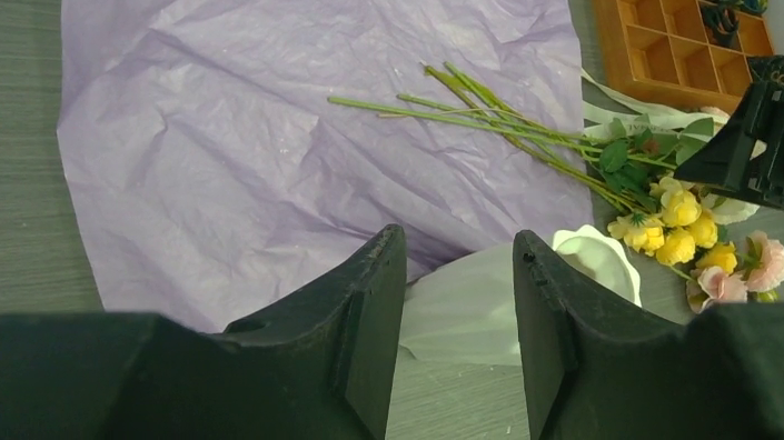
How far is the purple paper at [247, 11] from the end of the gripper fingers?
423 millimeters in a straight line.
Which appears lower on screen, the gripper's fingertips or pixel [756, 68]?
The gripper's fingertips are lower in the image.
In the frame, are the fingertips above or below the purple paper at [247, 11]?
In the frame, the fingertips are below the purple paper at [247, 11].
